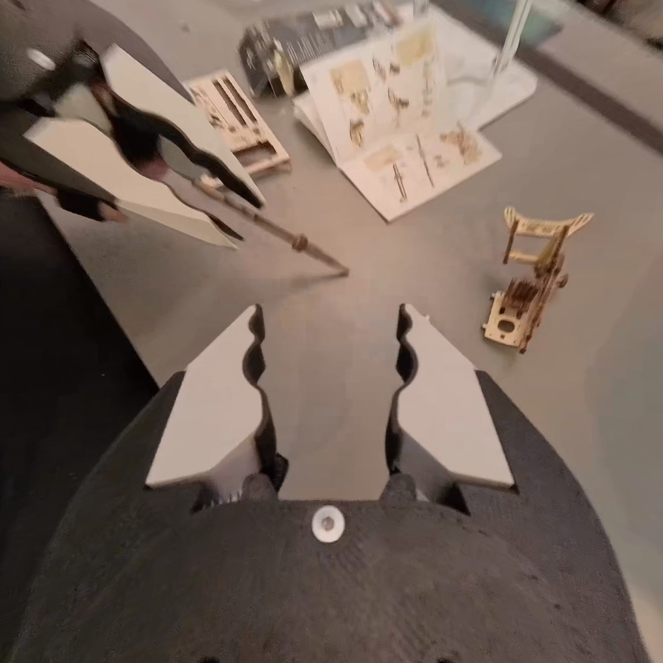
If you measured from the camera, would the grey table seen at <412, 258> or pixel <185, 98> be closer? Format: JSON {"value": "pixel <185, 98>"}
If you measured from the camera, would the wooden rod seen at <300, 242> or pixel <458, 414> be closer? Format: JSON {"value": "pixel <458, 414>"}
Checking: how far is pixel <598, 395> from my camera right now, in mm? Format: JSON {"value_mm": 229}
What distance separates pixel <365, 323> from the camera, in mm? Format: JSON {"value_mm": 243}
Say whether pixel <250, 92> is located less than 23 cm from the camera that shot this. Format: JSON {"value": false}
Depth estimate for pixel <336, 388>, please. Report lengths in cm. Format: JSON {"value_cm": 22.4}
